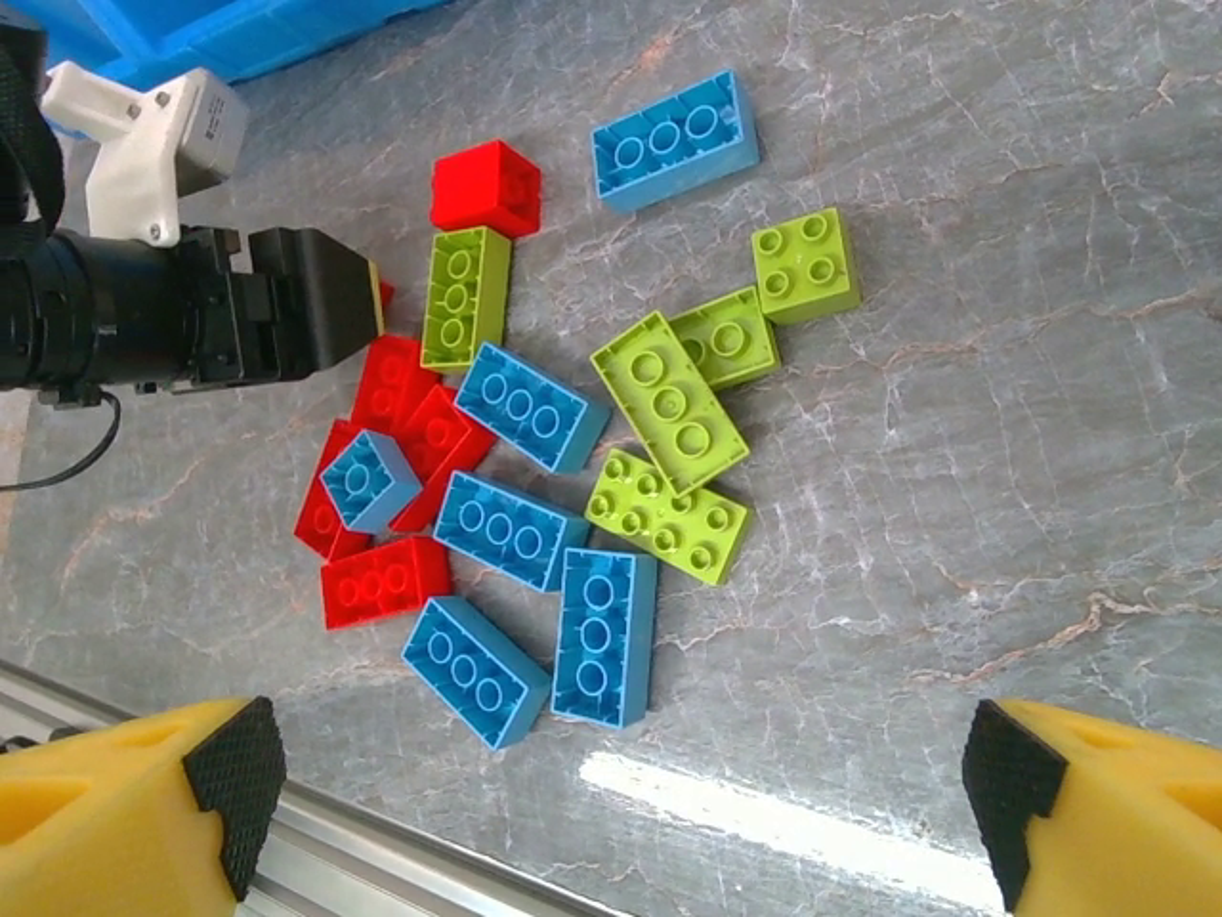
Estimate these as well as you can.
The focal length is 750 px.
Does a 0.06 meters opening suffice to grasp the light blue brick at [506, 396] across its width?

yes

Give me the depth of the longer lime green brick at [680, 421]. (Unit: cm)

27.9 centimeters

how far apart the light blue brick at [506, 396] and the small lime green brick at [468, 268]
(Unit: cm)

6.7 centimeters

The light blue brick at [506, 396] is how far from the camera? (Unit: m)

0.318 meters

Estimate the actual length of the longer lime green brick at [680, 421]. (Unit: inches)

2.6 inches

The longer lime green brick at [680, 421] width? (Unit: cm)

3.2 centimeters

